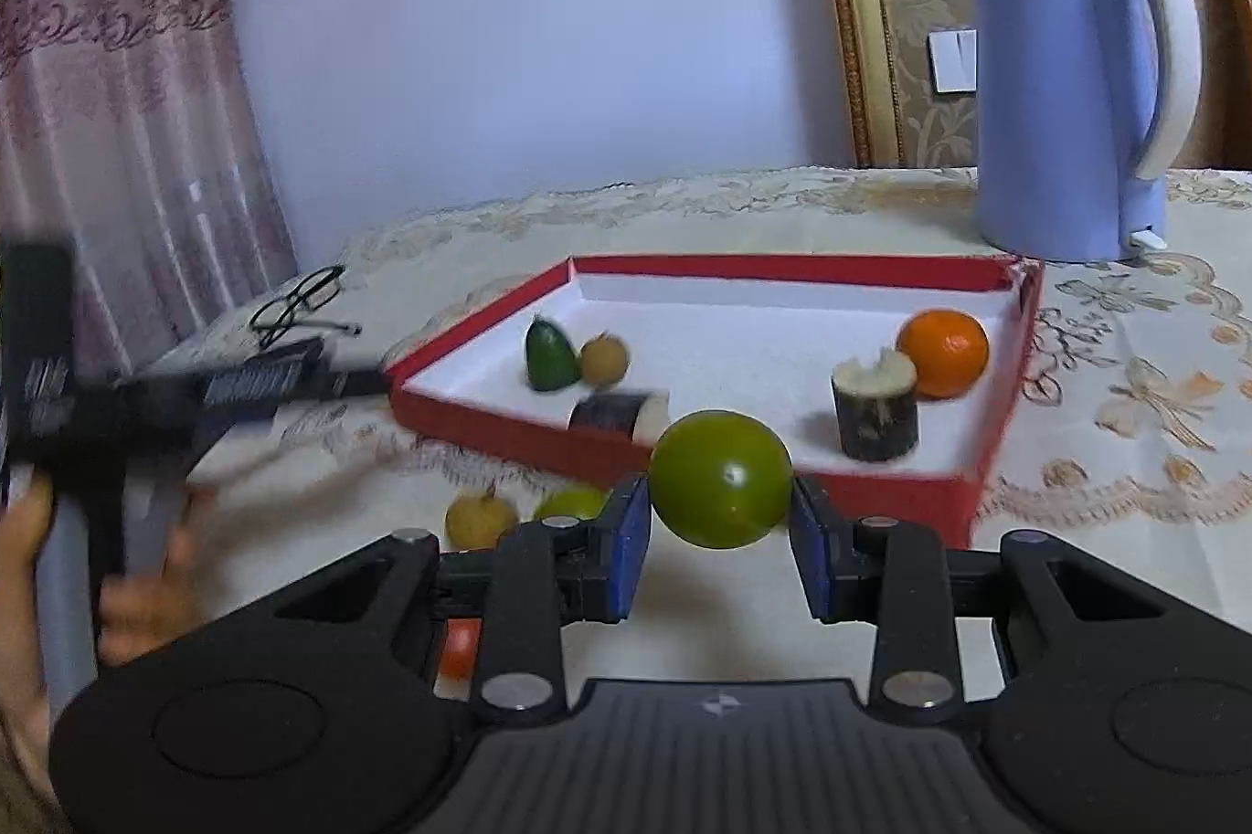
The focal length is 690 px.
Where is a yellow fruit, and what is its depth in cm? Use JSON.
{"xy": [479, 520], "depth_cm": 24.3}
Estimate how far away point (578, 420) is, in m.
0.28
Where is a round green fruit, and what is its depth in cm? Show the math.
Location: (721, 478)
Edges: (709, 548), (731, 411)
Span in pixels = √((731 − 709)² + (548 − 411)²) = 139 px
Real span ≈ 2.8 cm
Depth = focal length × real span / span in pixels = 690 × 2.8 / 139 = 13.9 cm
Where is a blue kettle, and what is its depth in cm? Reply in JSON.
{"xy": [1075, 82], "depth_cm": 37.5}
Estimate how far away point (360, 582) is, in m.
0.08
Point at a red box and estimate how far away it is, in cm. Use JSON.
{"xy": [780, 265], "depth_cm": 41.2}
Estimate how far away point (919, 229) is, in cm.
52.6
